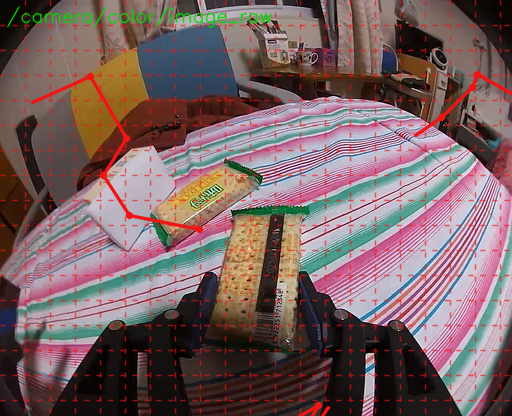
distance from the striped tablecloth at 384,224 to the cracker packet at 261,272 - 113 mm
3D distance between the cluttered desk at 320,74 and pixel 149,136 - 676 mm
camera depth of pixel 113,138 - 314 mm
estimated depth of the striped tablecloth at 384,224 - 141 mm
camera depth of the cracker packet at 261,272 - 113 mm
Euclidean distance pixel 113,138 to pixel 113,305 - 367 mm
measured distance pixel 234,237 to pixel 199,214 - 44 mm
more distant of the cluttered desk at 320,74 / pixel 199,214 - the cluttered desk at 320,74
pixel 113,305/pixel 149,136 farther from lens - pixel 149,136
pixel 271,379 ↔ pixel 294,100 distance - 537 mm
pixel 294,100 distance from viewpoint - 428 mm
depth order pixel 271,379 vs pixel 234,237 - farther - pixel 234,237
